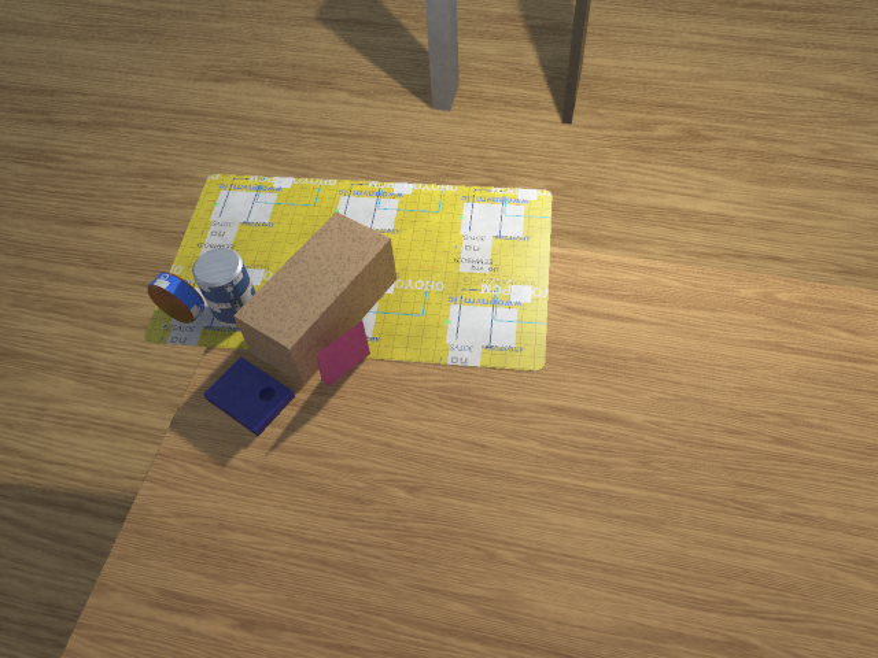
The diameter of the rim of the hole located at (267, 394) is 2.3 cm.
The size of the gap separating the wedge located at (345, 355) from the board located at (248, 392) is 4.5 cm.
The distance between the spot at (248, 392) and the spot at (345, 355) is 15.0 cm.
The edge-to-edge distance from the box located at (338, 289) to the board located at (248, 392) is 1.7 cm.
